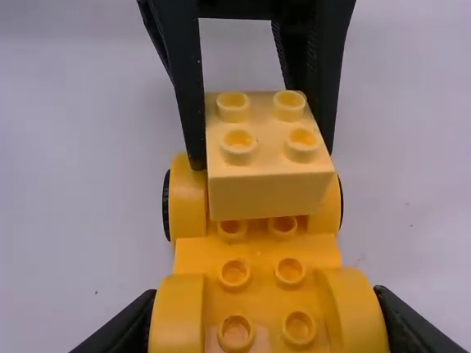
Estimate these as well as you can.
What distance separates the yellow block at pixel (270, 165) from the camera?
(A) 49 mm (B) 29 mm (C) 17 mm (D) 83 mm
(D) 83 mm
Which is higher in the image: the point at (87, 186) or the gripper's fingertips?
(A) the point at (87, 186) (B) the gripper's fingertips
(A) the point at (87, 186)
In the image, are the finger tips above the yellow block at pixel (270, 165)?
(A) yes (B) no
(B) no
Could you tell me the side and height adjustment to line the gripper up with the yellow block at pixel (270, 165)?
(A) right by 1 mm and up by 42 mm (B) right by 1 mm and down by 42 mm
(A) right by 1 mm and up by 42 mm
